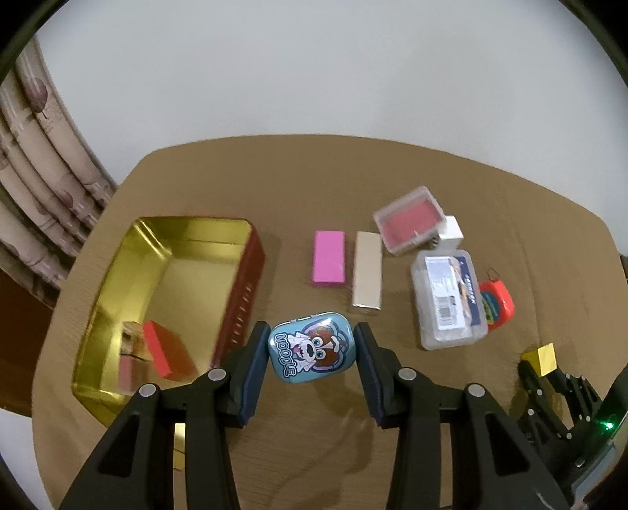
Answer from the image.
Carrying the red tape measure to the pink block at pixel x=329, y=257 means a horizontal move to the left in the frame.
direction to move the gold-lined red tin box at pixel x=173, y=251 to reach the pink block at pixel x=329, y=257, left or right: right
The depth of the red tape measure relative to the pink block at pixel x=329, y=257, from the camera's perspective: closer.
